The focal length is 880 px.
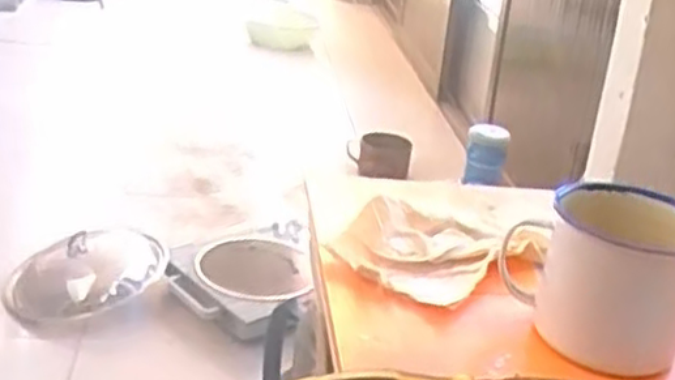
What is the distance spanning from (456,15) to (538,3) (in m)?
0.424

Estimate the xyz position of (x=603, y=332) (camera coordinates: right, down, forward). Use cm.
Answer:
(17.0, 9.1, 56.4)

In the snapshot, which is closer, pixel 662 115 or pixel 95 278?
pixel 662 115

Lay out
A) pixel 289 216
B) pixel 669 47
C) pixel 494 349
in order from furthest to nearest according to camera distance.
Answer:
pixel 289 216 → pixel 669 47 → pixel 494 349

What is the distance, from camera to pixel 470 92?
8.162 ft

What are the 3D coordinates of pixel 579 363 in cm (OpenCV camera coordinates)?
(15.5, 11.1, 56.6)

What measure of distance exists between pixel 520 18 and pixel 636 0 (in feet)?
3.794

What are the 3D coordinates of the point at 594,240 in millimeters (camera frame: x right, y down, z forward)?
(161, 32, 549)

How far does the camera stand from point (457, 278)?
0.665 meters

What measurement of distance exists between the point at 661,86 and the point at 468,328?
1.936 ft

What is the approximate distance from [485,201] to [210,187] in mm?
1365

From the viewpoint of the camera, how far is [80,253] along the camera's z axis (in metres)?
1.615

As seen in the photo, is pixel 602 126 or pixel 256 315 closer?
pixel 602 126

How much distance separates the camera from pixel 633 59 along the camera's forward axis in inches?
42.28

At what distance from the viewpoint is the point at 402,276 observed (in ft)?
2.165

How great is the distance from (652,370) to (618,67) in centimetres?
61.8

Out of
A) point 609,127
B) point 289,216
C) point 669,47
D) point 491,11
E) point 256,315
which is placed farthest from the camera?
point 491,11

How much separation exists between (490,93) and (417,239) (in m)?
1.721

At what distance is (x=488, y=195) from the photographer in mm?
771

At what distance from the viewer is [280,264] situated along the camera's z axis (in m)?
1.632

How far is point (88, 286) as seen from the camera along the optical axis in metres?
1.571

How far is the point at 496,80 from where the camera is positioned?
2.306 meters

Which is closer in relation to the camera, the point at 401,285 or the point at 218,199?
the point at 401,285
